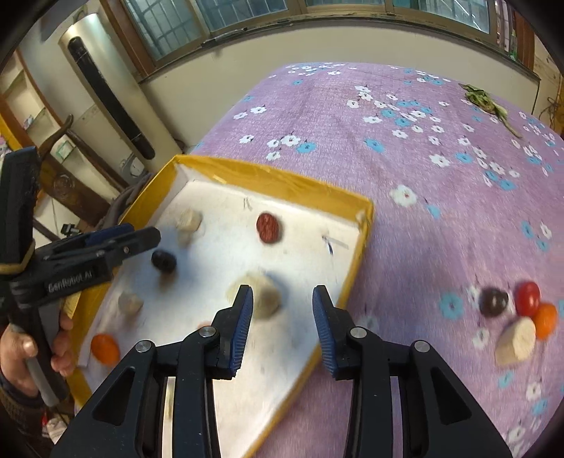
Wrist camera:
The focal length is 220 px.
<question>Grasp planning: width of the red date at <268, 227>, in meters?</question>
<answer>roughly 0.022 m</answer>
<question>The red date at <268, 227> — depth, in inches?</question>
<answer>roughly 7.1 in</answer>
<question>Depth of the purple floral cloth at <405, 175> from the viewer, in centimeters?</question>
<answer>roughly 18.9 cm</answer>
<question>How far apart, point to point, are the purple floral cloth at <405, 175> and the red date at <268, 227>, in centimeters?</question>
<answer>roughly 14.7 cm</answer>
